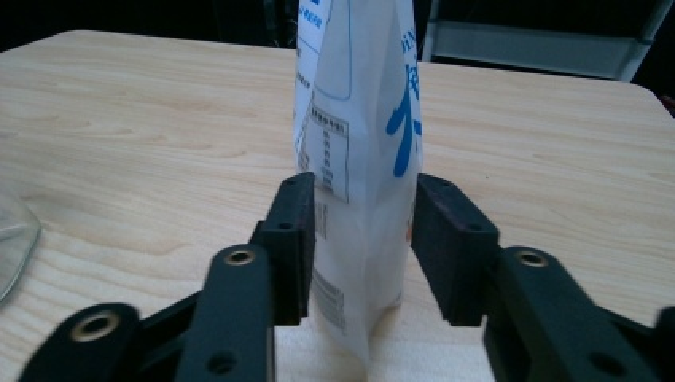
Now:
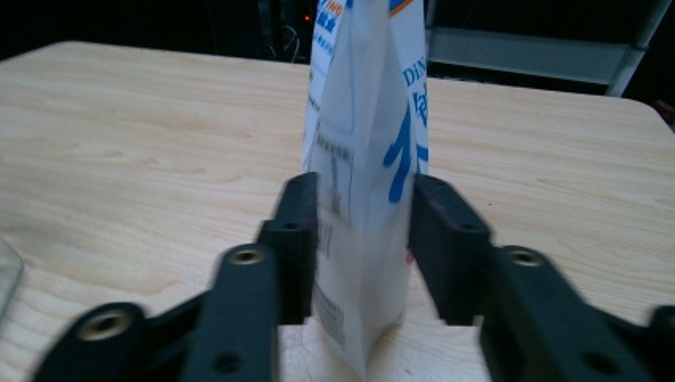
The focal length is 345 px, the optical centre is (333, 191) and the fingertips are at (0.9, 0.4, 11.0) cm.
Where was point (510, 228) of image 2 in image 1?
[505, 199]
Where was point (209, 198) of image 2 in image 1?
[216, 170]
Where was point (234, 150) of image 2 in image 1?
[240, 128]
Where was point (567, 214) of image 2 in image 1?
[561, 186]
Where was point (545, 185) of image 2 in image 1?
[541, 160]
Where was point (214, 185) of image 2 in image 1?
[220, 159]
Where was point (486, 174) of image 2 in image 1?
[483, 150]
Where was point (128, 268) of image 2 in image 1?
[139, 232]
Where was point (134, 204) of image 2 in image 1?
[144, 176]
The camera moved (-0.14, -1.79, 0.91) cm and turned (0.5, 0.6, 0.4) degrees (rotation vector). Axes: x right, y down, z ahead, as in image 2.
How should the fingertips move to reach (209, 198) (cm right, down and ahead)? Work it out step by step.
Match in image 1: (216, 170)
Lens distortion: small
Without the rotation = (216, 170) rotated by (-0.5, -0.6, -0.4) degrees = (212, 174)
Disparity in y = 174 - 198 = -24 px
Pixels from centre = 174 - 191 = -17 px
Depth = (focal length · move down - pixels from centre · move ahead) / disparity = (345 · (-1.79) - (-17) · 0.91) / (-24) = (-617.55 - (-15.47)) / (-24) = -602.08 / (-24) = 25.1 cm
Right of the camera = (x - centre x) · depth / focal length = (209 - 333) · 25.1 / 345 = -9.0 cm
Down from the camera = (y - centre y) · depth / focal length = (198 - 191) · 25.1 / 345 = 0.5 cm
Offset = (right, down, depth) - fingertips = (-9.0, 0.5, 25.1) - (0.9, 0.4, 11.0) = (-9.9, 0.1, 14.1) cm
Would the fingertips close on that exact spot? no
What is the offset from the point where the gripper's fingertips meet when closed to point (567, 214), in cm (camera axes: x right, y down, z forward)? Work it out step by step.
Match in image 1: (561, 186)
Lens distortion: small
Without the rotation = (561, 186) rotated by (-0.5, -0.6, -0.4) degrees = (556, 187)
Disparity in y = 187 - 214 = -27 px
Pixels from centre = 187 - 191 = -4 px
Depth = (focal length · move down - pixels from centre · move ahead) / disparity = (345 · (-1.79) - (-4) · 0.91) / (-27) = (-617.55 - (-3.64)) / (-27) = -613.91 / (-27) = 22.7 cm
Right of the camera ≈ 15.6 cm
Down from the camera ≈ 1.5 cm
Offset = (right, down, depth) - fingertips = (15.6, 1.5, 22.7) - (0.9, 0.4, 11.0) = (14.7, 1.1, 11.7) cm
Would the fingertips close on that exact spot? no
